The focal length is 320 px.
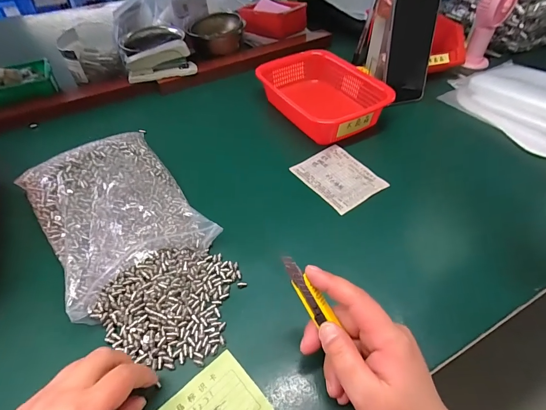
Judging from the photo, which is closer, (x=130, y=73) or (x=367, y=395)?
(x=367, y=395)

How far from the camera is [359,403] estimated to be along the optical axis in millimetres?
220

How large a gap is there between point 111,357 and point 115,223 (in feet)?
0.605

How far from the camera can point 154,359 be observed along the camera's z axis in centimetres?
29.0

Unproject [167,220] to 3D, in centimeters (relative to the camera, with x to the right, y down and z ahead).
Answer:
(-12.8, 1.9, 39.0)

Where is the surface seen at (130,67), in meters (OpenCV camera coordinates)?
(-0.263, -0.253, 0.594)

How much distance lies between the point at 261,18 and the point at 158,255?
0.606 meters

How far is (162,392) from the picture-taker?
0.274 meters

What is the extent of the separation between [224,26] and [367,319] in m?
0.687

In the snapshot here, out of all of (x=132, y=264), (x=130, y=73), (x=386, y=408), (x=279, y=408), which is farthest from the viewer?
(x=130, y=73)

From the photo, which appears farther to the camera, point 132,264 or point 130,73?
point 130,73

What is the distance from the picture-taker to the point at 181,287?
13.04 inches

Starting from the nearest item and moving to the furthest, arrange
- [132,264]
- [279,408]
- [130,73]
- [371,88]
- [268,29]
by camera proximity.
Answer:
[279,408] → [132,264] → [371,88] → [130,73] → [268,29]

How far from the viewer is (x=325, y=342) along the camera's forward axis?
24.0cm

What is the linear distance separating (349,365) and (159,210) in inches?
11.03

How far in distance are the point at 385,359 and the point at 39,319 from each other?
42.7 centimetres

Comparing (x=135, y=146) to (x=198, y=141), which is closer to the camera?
(x=135, y=146)

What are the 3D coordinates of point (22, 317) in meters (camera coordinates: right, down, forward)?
(-0.313, 0.140, 0.403)

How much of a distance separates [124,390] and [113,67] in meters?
0.599

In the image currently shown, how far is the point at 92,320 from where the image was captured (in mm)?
305

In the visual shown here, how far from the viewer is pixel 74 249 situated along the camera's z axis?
1.181 ft

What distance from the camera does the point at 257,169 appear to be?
78.2 cm

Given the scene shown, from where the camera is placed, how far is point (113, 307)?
1.042 ft
